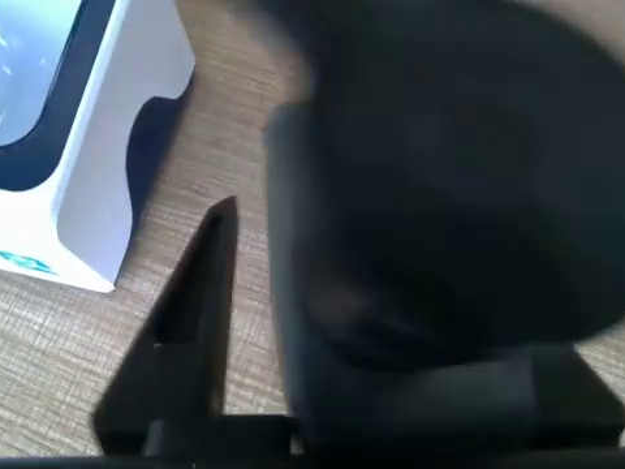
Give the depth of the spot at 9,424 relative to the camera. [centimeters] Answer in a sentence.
The range from the camera to the spot at 9,424 is 14.1cm.
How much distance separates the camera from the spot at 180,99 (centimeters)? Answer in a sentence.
Looking through the camera, the spot at 180,99 is about 18.7cm away.
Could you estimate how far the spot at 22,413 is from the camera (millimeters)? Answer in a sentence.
In camera coordinates, the spot at 22,413 has a depth of 142mm.
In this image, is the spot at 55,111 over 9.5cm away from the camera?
Yes.
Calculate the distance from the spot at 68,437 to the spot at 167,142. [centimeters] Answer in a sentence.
Going straight from the spot at 68,437 to the spot at 167,142 covers 12.1cm.
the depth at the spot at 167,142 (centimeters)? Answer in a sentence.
The spot at 167,142 is at a depth of 18.1cm.
